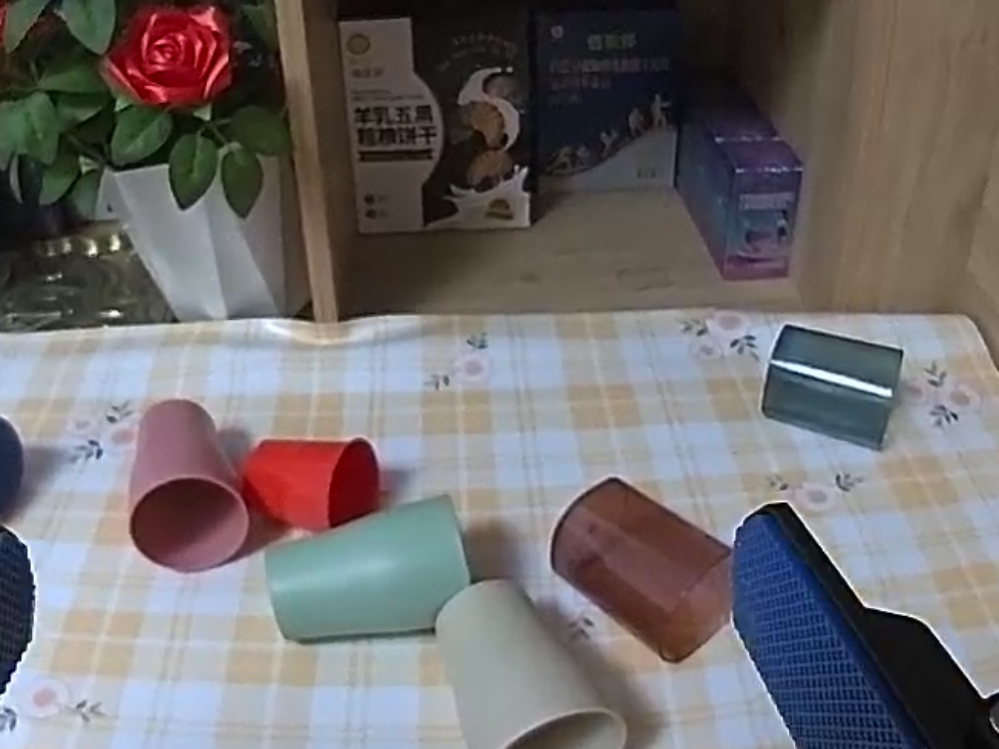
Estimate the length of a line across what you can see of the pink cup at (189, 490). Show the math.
True span ≈ 10.9 cm
Endpoints: (189, 402), (189, 572)
Span in pixels = 572 - 402 = 170 px
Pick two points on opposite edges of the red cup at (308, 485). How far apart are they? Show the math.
True span ≈ 8.5 cm
Endpoints: (244, 486), (380, 484)
Span in pixels = sqrt((380 - 244)^2 + (486 - 484)^2) = 136 px
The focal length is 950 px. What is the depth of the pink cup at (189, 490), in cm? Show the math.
Distance from the camera = focal length * true span / span in pixels = 950 * 10.9 / 170 = 60.9 cm
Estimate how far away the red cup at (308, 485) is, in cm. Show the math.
Distance from the camera = focal length * true span / span in pixels = 950 * 8.5 / 136 = 59.4 cm
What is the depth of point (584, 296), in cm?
84.0
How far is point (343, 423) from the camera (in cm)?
67.4
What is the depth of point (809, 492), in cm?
57.0
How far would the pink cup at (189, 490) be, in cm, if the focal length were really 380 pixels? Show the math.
Distance from the camera = focal length * true span / span in pixels = 380 * 10.9 / 170 = 24.4 cm
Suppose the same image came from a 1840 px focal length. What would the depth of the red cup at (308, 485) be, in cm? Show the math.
Distance from the camera = focal length * true span / span in pixels = 1840 * 8.5 / 136 = 115.0 cm
